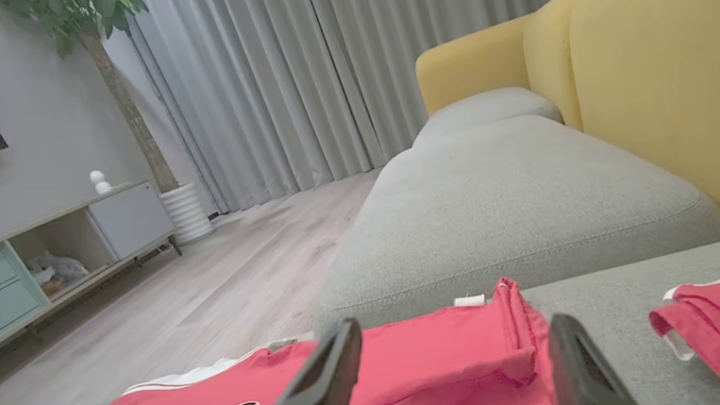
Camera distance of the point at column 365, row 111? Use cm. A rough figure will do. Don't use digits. three hundred seventy centimetres
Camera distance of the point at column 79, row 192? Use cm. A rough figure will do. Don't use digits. three hundred one centimetres
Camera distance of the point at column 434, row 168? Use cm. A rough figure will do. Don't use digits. one hundred three centimetres
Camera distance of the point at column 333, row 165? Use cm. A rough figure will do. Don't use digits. three hundred eighty-six centimetres
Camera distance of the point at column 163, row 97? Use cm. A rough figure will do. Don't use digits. four hundred one centimetres
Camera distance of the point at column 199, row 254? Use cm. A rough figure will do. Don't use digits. two hundred ninety-seven centimetres
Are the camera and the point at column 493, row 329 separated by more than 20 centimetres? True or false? true
